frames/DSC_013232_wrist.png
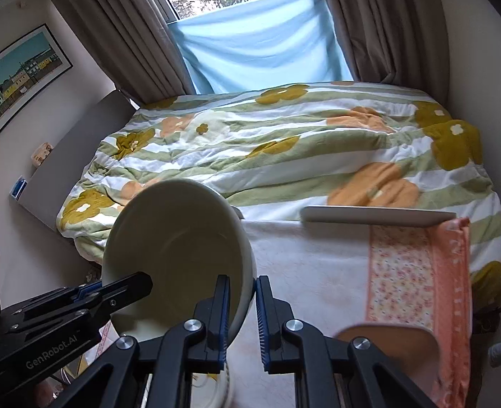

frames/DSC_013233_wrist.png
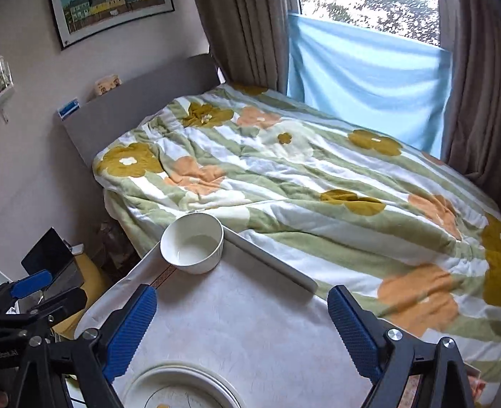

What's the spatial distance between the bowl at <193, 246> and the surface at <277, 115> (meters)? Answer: 0.935
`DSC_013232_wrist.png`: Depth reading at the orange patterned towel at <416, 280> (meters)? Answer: 0.228
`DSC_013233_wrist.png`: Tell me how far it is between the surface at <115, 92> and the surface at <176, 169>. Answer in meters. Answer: 0.598
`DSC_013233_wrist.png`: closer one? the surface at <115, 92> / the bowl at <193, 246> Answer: bowl at <193, 246>
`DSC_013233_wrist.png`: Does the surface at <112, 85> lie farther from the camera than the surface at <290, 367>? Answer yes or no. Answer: yes
